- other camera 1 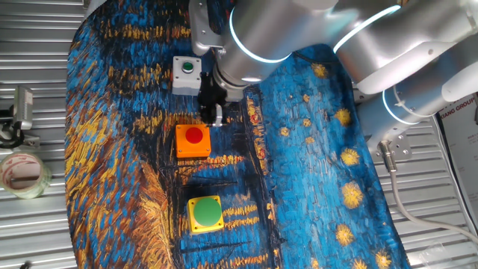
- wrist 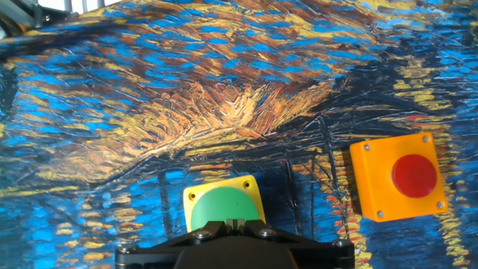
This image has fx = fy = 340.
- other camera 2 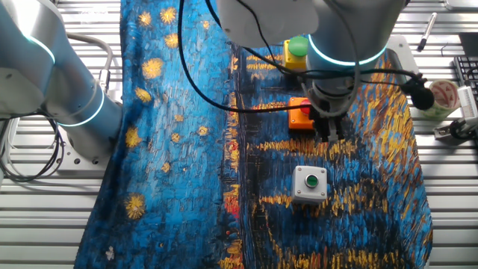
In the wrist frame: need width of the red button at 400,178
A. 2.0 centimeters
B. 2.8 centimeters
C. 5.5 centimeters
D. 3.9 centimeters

D. 3.9 centimeters

